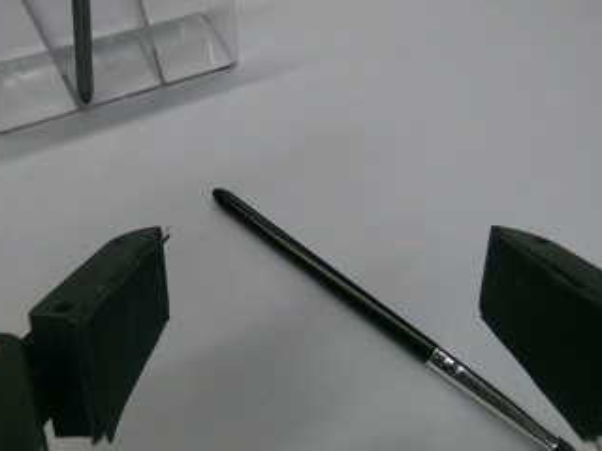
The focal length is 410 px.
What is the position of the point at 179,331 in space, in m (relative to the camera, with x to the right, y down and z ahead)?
(-0.042, 0.037, 0.139)

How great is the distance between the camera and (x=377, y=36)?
23.7 centimetres

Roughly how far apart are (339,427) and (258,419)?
0.082 ft

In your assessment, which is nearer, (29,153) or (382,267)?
(382,267)

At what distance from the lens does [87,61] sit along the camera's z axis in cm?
17.6

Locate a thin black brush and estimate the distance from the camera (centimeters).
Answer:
(326, 277), 14.8 centimeters

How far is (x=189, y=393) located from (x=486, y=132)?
172 mm

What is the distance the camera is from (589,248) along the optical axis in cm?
16.4

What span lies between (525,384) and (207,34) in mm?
197

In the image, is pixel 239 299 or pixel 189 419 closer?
pixel 189 419

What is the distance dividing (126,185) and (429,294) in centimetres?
13.0

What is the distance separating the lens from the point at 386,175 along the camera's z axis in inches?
7.10

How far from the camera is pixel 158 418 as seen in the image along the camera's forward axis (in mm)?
124

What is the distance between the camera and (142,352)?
0.08 m

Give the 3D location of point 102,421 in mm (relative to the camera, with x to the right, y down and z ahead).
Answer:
(-33, 33, 66)

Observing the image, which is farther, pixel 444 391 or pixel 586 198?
pixel 586 198

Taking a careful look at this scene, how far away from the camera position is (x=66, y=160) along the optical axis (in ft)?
0.58

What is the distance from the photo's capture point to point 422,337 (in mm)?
137
